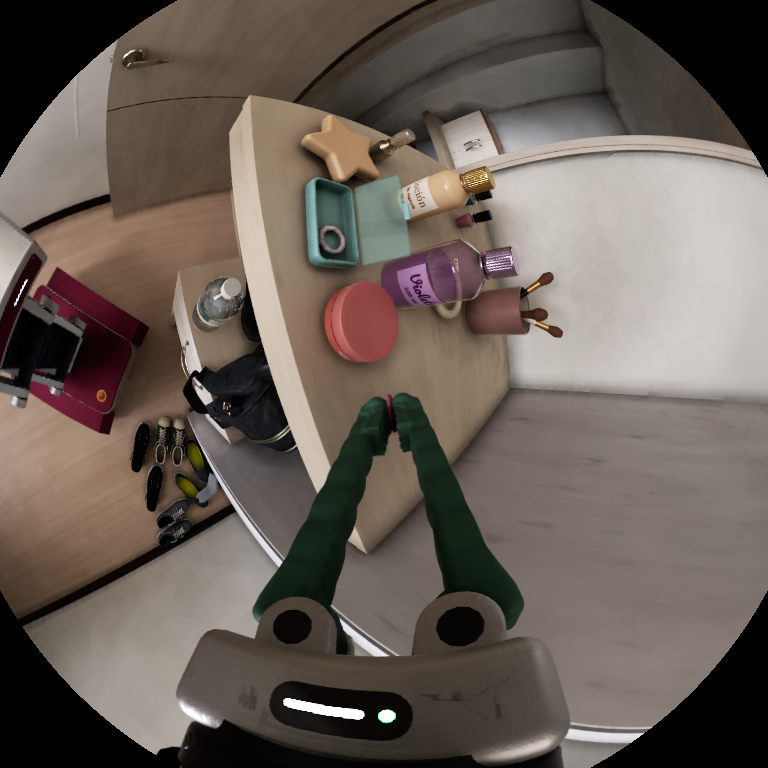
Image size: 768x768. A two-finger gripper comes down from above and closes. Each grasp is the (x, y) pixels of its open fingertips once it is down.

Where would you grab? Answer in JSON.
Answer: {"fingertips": [[348, 273], [366, 374]]}

